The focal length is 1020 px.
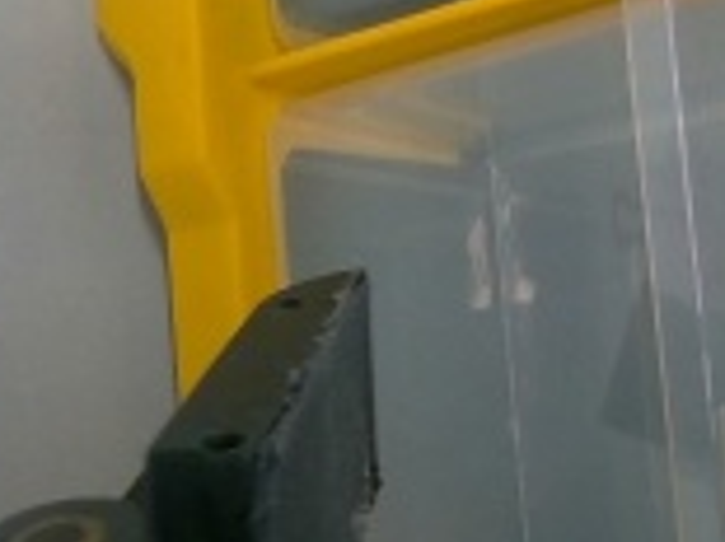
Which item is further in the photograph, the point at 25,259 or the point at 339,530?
the point at 25,259

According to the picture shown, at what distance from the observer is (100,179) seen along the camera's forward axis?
169 mm

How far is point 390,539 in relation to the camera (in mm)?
146

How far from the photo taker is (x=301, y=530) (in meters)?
0.078

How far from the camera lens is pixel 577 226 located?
0.426ft

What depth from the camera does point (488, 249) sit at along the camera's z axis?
139 millimetres

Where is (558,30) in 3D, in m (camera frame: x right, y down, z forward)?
(0.026, -0.031, 0.130)

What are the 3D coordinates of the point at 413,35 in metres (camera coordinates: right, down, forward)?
(0.007, -0.032, 0.139)

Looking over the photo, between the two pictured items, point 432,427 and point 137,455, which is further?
point 137,455

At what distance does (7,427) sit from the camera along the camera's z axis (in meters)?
0.152

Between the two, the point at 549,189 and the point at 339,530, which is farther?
the point at 549,189

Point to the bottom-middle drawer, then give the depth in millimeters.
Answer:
(587,427), 130 millimeters

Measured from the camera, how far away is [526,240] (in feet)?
0.444

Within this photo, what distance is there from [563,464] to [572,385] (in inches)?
0.42

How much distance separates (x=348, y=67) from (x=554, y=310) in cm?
4.7

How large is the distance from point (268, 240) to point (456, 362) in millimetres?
36

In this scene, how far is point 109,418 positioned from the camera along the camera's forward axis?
0.539 ft
